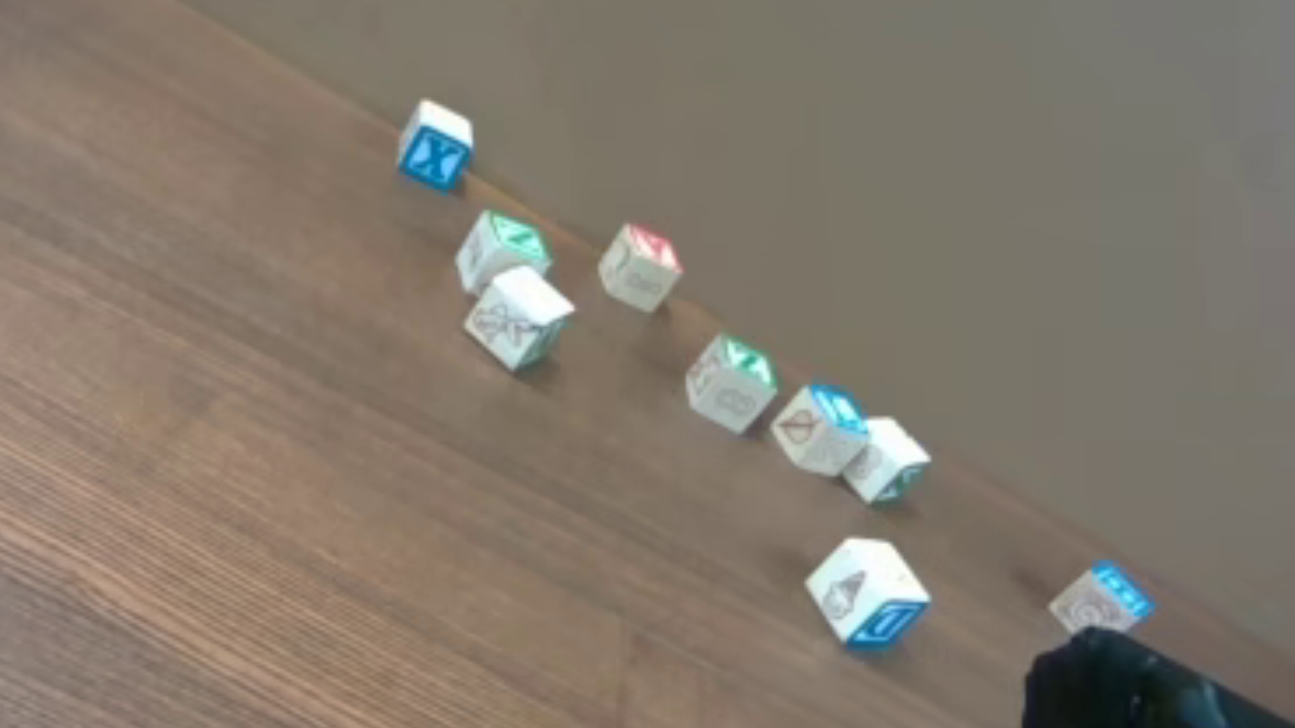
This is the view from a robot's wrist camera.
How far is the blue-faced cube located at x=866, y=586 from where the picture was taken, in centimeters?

44.7 cm.

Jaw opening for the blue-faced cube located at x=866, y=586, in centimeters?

That'd be about 3.8 cm.

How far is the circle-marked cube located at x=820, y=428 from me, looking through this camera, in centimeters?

54.6 cm or so.

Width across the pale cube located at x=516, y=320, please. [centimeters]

Close to 3.5 cm.

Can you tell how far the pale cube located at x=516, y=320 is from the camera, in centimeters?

Depth: 47.6 cm.

